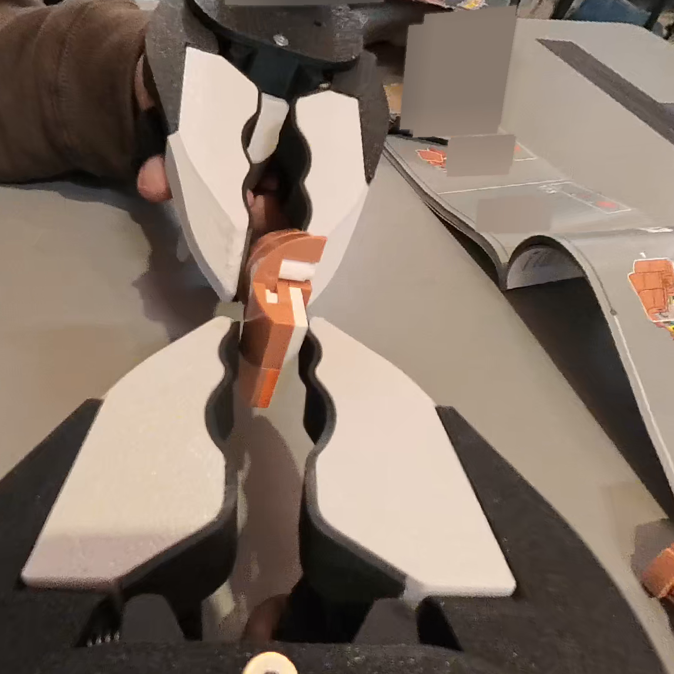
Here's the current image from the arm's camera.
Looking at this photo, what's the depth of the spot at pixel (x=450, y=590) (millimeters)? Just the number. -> 65
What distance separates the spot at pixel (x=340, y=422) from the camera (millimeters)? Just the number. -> 91
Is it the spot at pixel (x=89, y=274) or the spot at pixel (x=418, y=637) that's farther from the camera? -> spot at pixel (x=89, y=274)
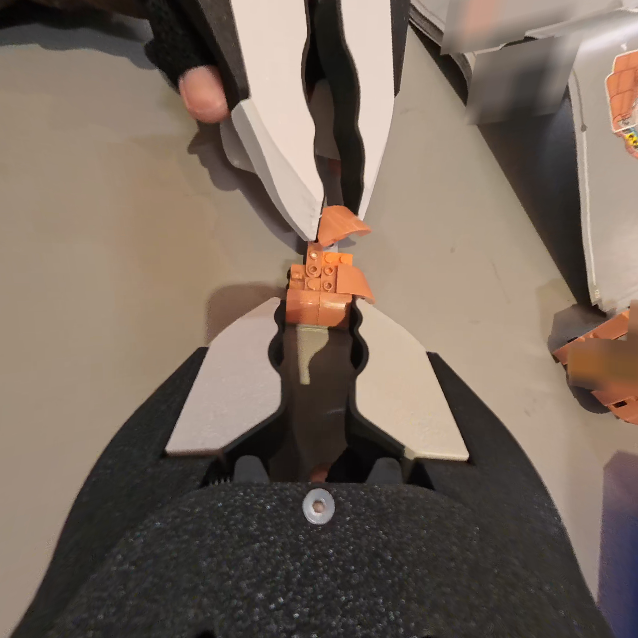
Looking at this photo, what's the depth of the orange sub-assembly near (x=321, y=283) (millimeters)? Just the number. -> 136
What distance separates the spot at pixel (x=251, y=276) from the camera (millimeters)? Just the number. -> 149
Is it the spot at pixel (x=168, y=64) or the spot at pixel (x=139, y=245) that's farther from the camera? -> spot at pixel (x=139, y=245)
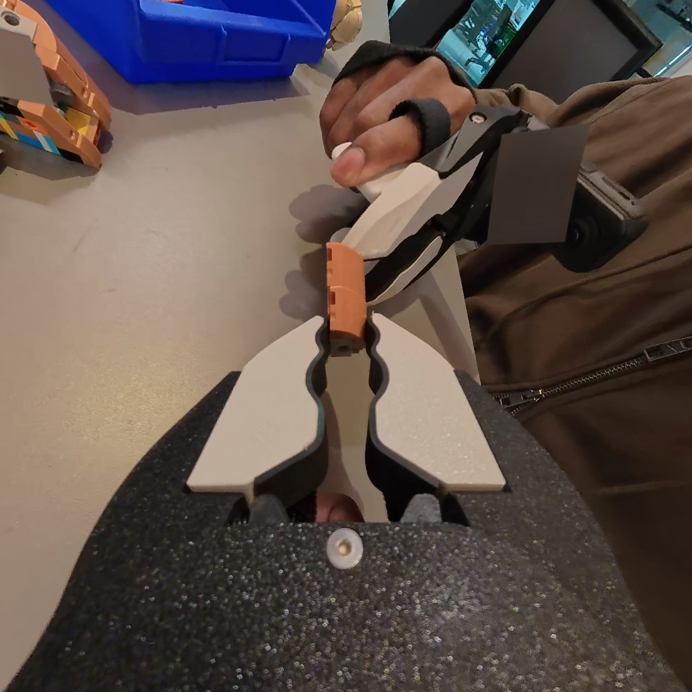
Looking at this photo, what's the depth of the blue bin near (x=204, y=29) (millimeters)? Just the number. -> 199
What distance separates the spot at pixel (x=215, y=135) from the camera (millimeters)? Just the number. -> 233
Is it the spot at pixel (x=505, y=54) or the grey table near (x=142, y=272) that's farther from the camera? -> spot at pixel (x=505, y=54)
